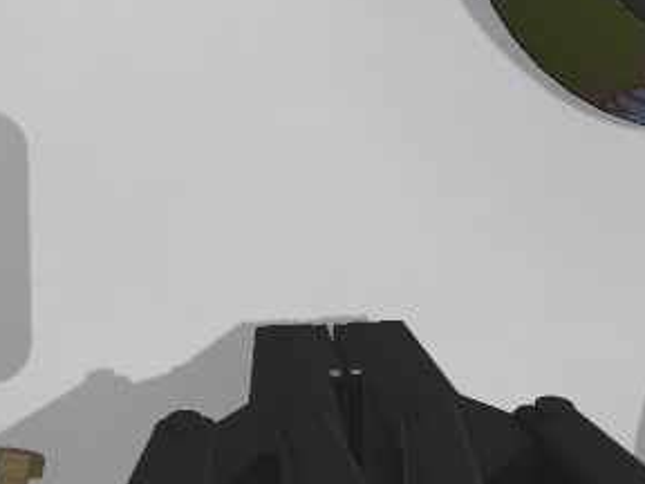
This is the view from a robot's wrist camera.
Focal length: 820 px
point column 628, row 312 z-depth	16.5cm.
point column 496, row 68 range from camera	16.5cm.
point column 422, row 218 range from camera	15.6cm.
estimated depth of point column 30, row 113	13.9cm.
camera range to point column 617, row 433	16.0cm.
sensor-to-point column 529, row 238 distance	16.1cm.
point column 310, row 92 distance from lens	15.4cm.
